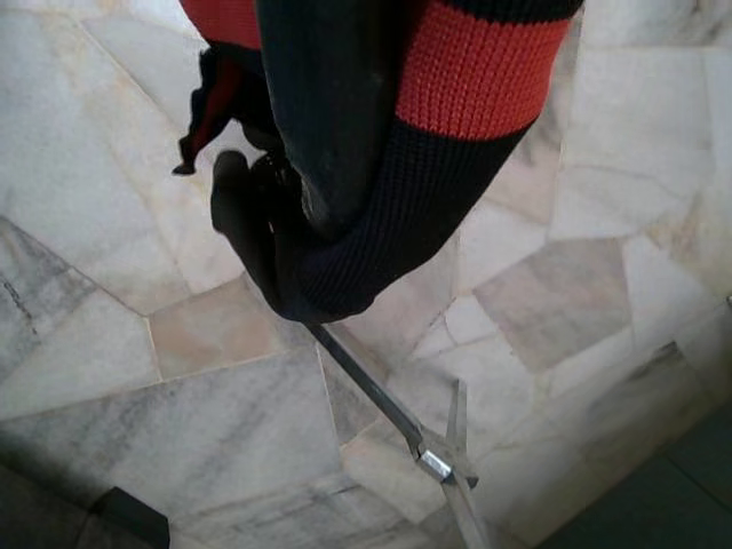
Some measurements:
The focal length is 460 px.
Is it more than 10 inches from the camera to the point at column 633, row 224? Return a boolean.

true

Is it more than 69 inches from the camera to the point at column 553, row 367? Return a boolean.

false

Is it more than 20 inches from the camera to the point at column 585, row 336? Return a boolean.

true

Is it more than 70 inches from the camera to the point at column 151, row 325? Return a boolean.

false

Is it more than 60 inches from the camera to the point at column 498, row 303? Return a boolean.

false

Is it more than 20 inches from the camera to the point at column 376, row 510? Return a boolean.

true

